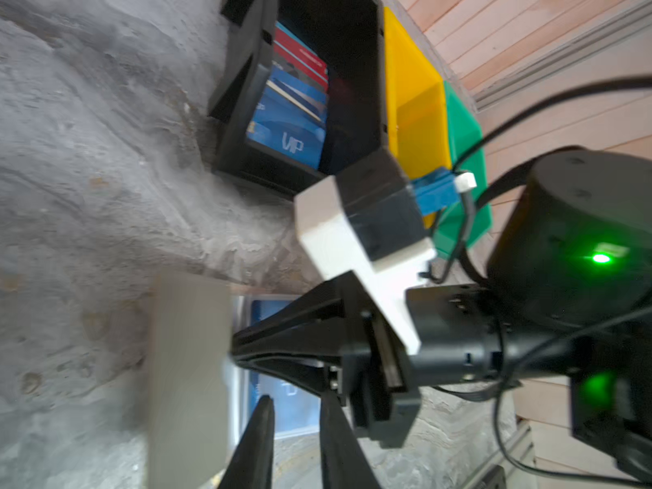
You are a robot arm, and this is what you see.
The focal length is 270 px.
Q1. Distance of the spot at (52, 328) from camera < 30 cm?
A) No
B) Yes
A1. B

Q2. does the spot at (490, 318) sit further than 7.8 cm away from the lens
A) No
B) Yes
A2. B

Q3. depth from camera for the spot at (536, 215)
A) 25 cm
B) 13 cm
C) 7 cm
D) 4 cm
A3. B

Q4. Is the spot at (12, 275) further back in the scene than the spot at (527, 100)?
A) No
B) Yes
A4. A

Q5. How far away from the viewer does the spot at (9, 385) sit?
A) 11 cm
B) 7 cm
C) 4 cm
A5. A

Q6. What's the depth to the spot at (25, 105)?
A) 13 cm
B) 7 cm
C) 2 cm
D) 4 cm
A6. A

Q7. I want to know how far the spot at (25, 105) is from the spot at (52, 328).
A) 11 cm
B) 6 cm
C) 3 cm
A7. A

